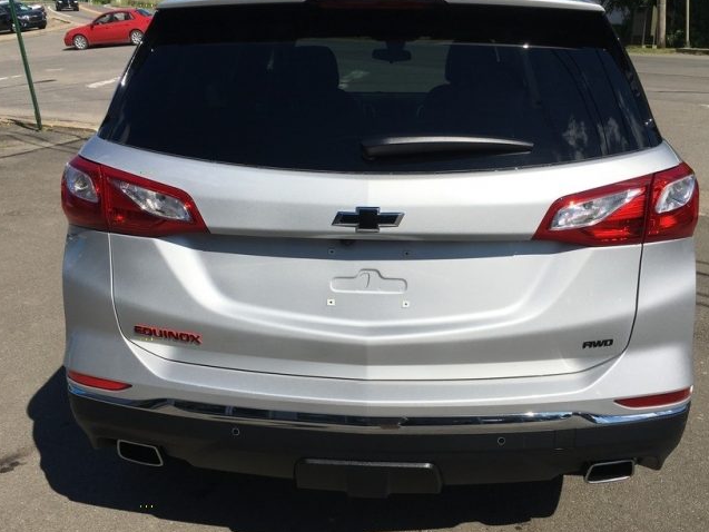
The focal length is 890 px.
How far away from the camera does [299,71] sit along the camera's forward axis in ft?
9.50

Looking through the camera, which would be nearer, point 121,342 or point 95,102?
point 121,342

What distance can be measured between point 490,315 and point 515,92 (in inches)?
27.7

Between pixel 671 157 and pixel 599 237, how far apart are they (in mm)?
446

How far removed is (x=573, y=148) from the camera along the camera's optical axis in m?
2.71

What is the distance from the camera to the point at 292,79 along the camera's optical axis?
2879 mm

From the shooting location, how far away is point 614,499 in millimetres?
3577

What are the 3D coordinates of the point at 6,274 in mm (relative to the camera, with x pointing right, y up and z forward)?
(-2526, -61, 6485)

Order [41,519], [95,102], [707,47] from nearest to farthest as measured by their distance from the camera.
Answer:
[41,519] < [95,102] < [707,47]

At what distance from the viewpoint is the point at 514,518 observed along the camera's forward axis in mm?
3457

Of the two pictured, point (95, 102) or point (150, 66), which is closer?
point (150, 66)

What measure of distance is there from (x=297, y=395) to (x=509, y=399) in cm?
64

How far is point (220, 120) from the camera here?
2830 mm

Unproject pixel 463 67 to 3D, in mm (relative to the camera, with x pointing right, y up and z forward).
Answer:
(350, 637, 2869)

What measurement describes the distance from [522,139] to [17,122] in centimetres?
1411

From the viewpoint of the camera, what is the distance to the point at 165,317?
2.78 metres

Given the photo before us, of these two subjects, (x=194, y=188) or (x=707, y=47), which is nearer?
(x=194, y=188)

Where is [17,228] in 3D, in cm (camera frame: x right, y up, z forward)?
(-292, 32, 775)

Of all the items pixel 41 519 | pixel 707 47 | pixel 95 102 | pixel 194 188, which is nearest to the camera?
pixel 194 188

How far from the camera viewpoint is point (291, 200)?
2.61 m

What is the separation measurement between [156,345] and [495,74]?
1.38m

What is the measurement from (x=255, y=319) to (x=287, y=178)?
44 cm

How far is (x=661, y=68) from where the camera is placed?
23762 millimetres
